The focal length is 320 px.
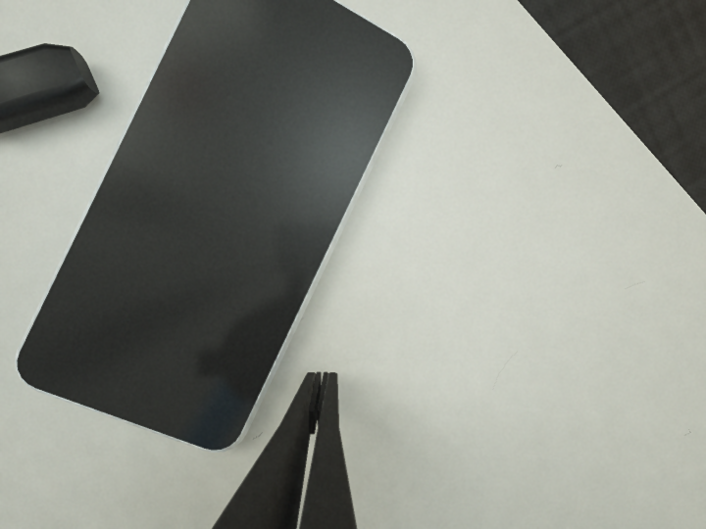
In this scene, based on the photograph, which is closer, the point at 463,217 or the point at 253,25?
the point at 253,25

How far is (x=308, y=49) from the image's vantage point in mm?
107

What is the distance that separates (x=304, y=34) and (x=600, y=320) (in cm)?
15.9

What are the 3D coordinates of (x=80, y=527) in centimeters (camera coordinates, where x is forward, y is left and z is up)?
(11.2, 9.5, -9.2)

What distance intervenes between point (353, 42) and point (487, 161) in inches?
2.56

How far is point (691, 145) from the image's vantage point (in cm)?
13.8

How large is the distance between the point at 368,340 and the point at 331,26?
11.0 cm

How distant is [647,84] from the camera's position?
0.438 ft

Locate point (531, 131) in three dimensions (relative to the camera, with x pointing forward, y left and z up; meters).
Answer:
(0.127, -0.071, 0.053)

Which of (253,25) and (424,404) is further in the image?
(424,404)

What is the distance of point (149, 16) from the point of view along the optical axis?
10.7 cm

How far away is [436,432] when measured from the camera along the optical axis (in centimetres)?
12.8

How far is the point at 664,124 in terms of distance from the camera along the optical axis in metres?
0.14

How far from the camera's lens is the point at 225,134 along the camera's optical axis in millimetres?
104

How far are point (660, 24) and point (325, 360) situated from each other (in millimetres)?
193

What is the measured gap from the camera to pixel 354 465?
0.12m
